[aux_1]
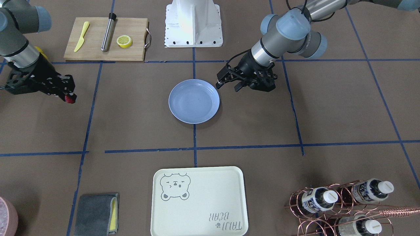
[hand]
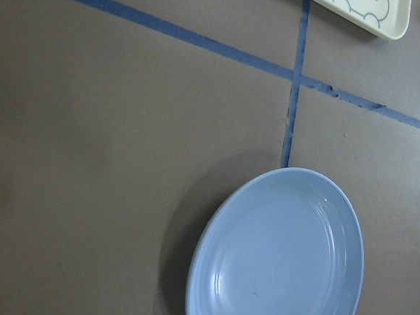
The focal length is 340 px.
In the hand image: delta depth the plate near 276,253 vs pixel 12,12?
10.7 cm
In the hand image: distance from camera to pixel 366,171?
38.2 cm
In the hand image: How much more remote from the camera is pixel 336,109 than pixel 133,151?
10.5 cm
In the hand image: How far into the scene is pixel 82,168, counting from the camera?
23.3 cm
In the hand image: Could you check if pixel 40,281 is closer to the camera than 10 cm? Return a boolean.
false
